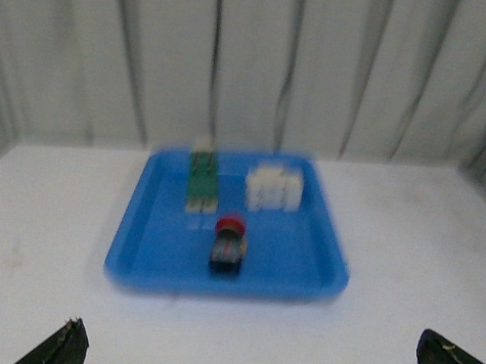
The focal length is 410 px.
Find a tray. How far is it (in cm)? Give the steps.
Location: (148, 255)
Opposite edges: (123, 219), (334, 229)
Apparent span = √((334 − 123)² + (229 − 219)²) = 211 px
Real span ≈ 25.7 cm
Distance = focal length × real span / apparent span = 410 × 25.7 / 211 = 49.9 cm
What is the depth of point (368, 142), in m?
0.682
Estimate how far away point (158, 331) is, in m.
0.407
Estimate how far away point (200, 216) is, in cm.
56.1
